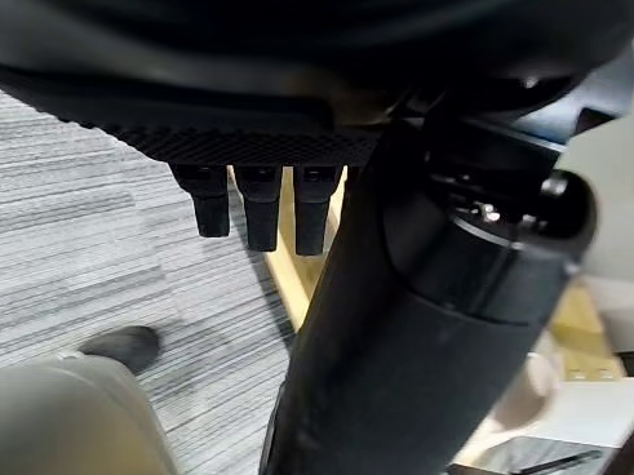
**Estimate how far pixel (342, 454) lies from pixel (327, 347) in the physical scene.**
2.3 cm

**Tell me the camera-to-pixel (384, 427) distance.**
7.0 cm

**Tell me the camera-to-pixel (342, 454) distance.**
7.5 cm

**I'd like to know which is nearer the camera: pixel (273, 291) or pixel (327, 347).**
Pixel (327, 347)

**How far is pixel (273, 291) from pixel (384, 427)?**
62.2 cm

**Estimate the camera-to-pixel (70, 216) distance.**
55.0 cm

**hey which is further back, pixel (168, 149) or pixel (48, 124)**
Pixel (48, 124)

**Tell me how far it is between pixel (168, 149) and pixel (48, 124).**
62.5 cm

